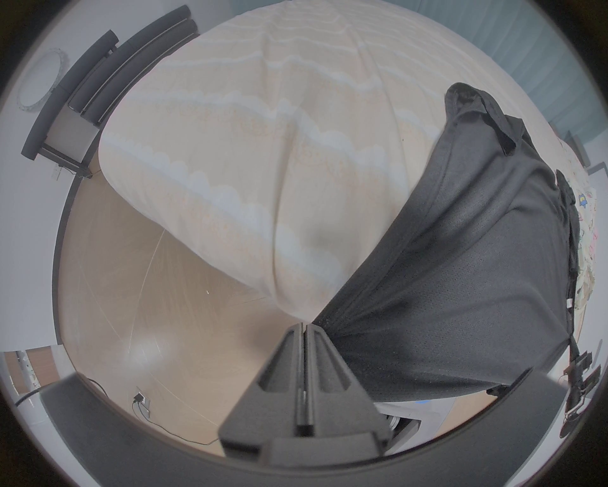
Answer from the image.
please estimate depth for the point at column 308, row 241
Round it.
Roughly 9 centimeters
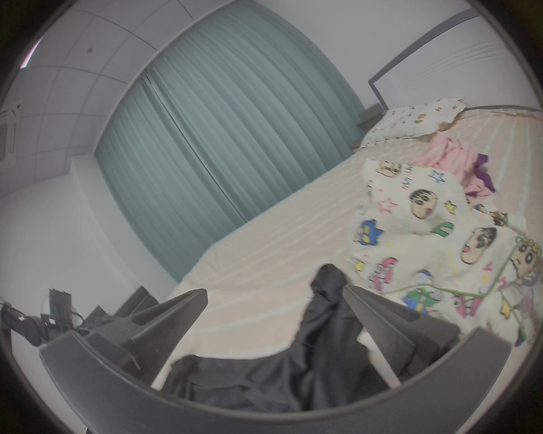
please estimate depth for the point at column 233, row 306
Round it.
Roughly 34 centimeters
